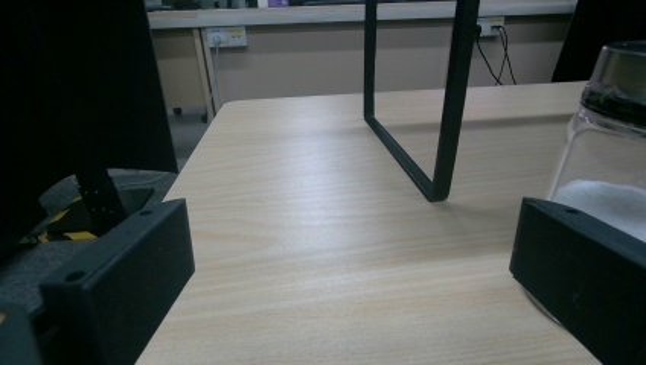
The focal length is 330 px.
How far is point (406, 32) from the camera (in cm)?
150.0
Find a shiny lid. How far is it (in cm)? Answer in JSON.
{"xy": [613, 96], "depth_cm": 10.2}
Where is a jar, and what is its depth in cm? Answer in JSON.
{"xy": [584, 189], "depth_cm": 11.5}
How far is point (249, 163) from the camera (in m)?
0.288
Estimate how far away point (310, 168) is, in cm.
27.7
